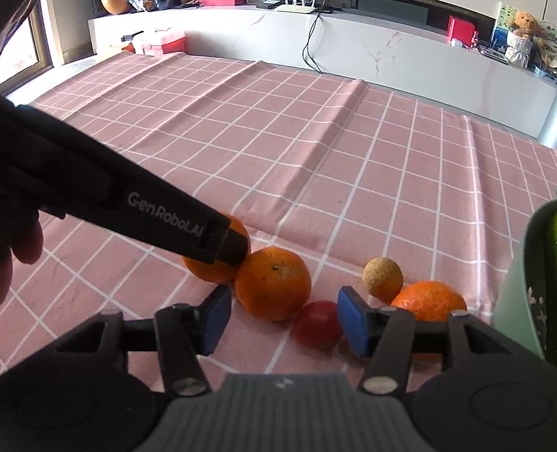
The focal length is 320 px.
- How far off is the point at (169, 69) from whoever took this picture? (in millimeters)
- 485 mm
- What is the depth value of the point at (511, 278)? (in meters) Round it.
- 0.13 m
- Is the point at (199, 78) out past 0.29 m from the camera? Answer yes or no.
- yes
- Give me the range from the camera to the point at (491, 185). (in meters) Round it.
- 0.29 m
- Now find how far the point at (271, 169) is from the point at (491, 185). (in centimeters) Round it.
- 23 cm
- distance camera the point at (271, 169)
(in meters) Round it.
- 0.29 m
